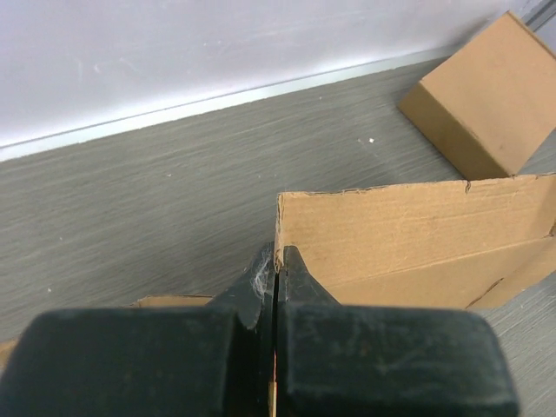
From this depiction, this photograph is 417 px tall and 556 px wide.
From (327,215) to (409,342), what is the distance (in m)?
0.138

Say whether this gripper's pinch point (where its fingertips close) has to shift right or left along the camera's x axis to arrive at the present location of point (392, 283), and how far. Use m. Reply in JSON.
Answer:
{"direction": "right", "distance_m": 0.076}

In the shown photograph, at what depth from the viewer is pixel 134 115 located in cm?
42.0

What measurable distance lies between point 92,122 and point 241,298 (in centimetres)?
40.4

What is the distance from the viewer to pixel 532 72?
52.6cm

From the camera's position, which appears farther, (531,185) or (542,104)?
(542,104)

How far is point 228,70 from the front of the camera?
0.431m

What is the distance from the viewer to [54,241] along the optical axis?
358 mm

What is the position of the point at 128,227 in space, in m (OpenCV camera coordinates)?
(-0.168, 0.019, 0.379)

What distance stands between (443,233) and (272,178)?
0.259 metres

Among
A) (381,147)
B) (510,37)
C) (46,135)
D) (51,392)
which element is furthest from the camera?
(510,37)

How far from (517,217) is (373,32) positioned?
1.186 ft

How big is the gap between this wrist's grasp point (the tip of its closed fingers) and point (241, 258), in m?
0.254

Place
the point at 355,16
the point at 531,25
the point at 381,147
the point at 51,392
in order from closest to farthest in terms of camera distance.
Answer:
the point at 51,392, the point at 355,16, the point at 381,147, the point at 531,25

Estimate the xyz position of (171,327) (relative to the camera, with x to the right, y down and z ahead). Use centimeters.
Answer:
(-1.1, 1.2, 3.4)

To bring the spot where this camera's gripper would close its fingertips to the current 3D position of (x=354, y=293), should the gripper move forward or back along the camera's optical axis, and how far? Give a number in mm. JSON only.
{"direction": "forward", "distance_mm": 59}

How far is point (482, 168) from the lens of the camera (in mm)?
474

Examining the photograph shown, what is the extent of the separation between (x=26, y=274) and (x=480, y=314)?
539mm

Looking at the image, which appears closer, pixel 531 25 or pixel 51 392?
pixel 51 392

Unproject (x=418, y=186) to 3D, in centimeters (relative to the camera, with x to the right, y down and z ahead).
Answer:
(7.6, -1.3, 18.4)

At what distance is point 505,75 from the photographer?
51.0 centimetres

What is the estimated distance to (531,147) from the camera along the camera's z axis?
1.559 ft

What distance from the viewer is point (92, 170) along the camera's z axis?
390mm

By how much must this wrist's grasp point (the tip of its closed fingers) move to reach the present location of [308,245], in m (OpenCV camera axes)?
(0.018, 0.001, 0.025)

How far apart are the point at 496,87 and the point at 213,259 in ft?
1.560

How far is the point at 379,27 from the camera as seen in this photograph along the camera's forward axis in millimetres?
479

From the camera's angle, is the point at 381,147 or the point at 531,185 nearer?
the point at 531,185
